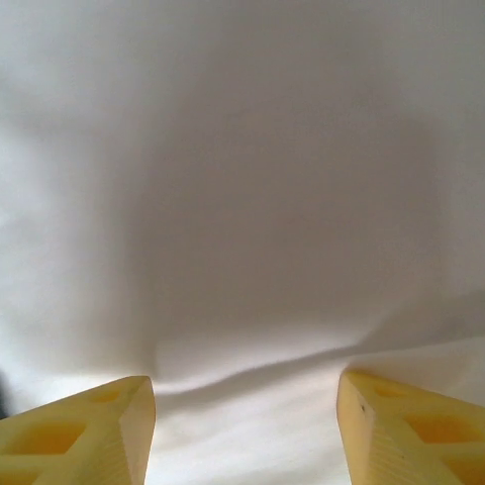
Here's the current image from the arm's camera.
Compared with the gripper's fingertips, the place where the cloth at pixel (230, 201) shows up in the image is higher.
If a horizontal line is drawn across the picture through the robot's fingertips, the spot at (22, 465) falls below it.
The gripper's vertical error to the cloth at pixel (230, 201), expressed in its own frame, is 0.044 meters up.
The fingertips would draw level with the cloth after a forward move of 0.010 meters.
